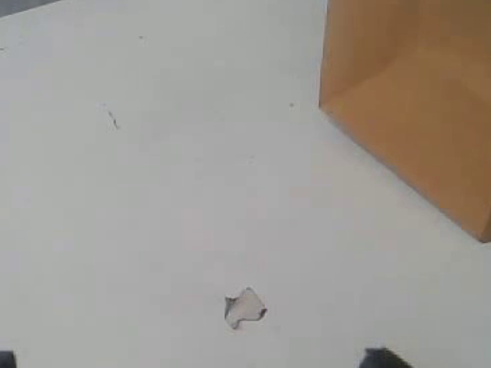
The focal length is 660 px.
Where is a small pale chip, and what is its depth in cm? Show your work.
Position in the image: (245, 309)
Opposite edges: (225, 316), (262, 300)
Size in the image = sqrt((262 - 225)^2 + (316 - 300)^2) = 40 px
Physical size ≈ 2.0 cm
Distance = focal length * physical size / size in the image = 660 * 2.0 / 40 = 33.0 cm
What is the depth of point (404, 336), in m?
0.30
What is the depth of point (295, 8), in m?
0.58
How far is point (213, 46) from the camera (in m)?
0.55
